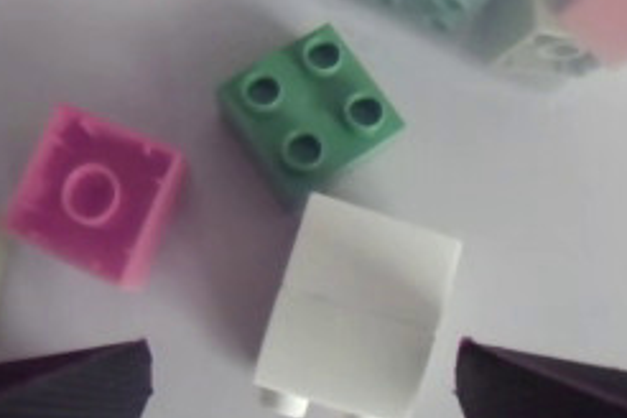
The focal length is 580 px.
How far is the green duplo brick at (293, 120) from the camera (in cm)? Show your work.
Actual size: about 3.2 cm
Edges: (250, 151), (365, 71)
Apparent size = sqrt((365 - 250)^2 + (151 - 71)^2) = 140 px
Depth = focal length * actual size / apparent size = 580 * 3.2 / 140 = 13.3 cm
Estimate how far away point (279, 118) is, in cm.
12.6
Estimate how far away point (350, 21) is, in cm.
15.2
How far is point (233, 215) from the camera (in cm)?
14.0
